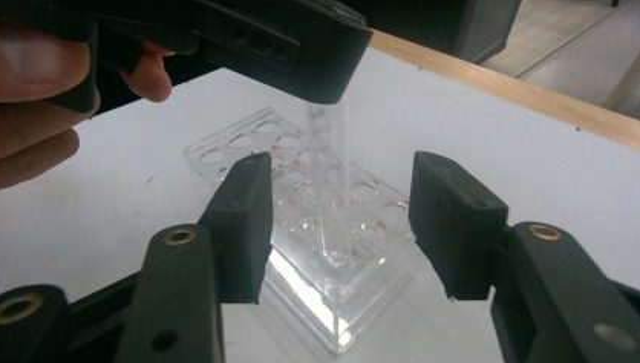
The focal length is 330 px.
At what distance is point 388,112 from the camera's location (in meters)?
0.39

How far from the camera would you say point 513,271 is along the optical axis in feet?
0.24

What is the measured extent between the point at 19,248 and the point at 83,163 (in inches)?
4.04

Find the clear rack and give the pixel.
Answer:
(316,251)

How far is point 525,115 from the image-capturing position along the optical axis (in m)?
0.37

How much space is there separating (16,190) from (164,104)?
17.2 centimetres

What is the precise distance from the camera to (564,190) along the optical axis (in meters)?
0.29

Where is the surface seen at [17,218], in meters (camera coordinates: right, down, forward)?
(-0.265, 0.032, 0.288)

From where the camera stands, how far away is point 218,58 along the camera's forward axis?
0.299 ft

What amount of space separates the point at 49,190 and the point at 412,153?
35.1cm

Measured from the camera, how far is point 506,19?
1691mm

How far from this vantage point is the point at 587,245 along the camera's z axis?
0.828ft

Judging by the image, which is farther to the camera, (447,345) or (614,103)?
(614,103)

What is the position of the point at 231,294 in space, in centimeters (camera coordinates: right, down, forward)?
(-2.1, 2.8, 8.1)

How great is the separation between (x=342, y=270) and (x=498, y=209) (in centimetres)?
10.3

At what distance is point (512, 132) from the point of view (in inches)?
13.85

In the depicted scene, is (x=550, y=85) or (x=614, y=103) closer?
(x=614, y=103)

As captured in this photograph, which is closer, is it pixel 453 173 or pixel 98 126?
pixel 453 173
